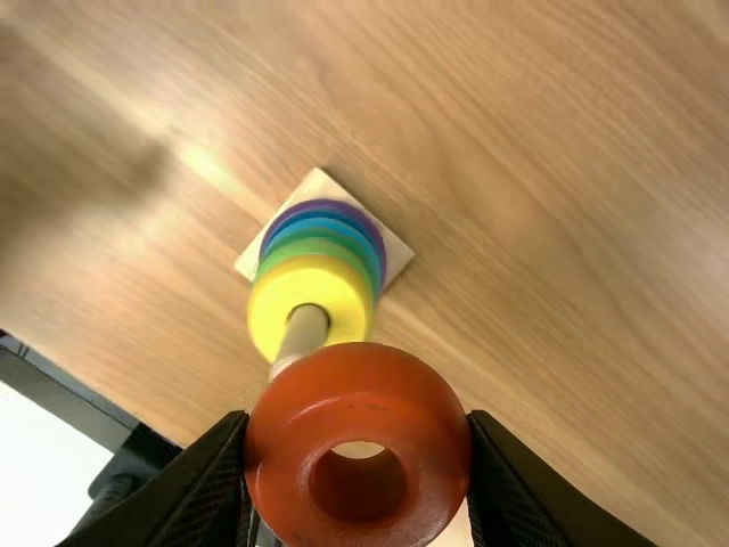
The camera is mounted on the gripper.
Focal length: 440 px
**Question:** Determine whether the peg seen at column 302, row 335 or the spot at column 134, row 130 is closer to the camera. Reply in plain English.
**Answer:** The peg seen at column 302, row 335 is the nearer one.

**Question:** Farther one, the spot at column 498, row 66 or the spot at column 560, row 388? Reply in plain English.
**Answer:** The farther one is the spot at column 560, row 388.

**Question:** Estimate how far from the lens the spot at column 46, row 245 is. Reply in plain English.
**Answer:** 29.3 cm or so.

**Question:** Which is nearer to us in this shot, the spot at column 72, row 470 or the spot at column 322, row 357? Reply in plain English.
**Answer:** It's the spot at column 322, row 357.

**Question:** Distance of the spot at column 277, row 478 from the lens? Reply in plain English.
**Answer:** Estimated at 8.3 cm.

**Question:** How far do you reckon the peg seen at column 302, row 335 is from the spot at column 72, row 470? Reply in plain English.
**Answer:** Roughly 30.5 cm.

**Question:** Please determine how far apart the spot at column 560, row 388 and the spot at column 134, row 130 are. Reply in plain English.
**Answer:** 34.9 cm or so.

